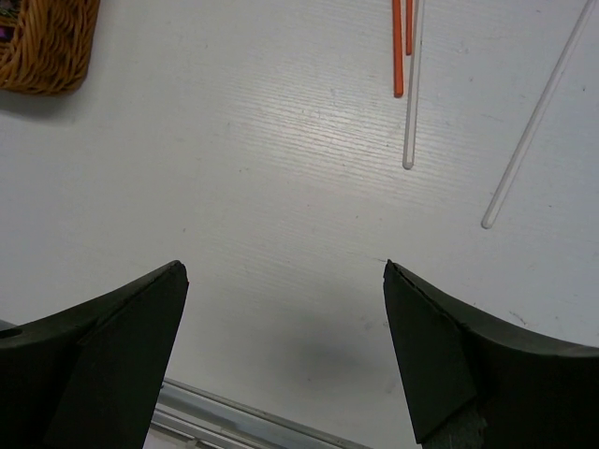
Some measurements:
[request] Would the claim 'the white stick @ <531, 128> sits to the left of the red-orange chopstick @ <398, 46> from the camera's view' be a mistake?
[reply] Yes.
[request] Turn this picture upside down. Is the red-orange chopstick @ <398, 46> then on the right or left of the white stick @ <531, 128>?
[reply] Right.
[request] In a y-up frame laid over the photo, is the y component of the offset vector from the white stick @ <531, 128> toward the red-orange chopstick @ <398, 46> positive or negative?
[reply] Positive.
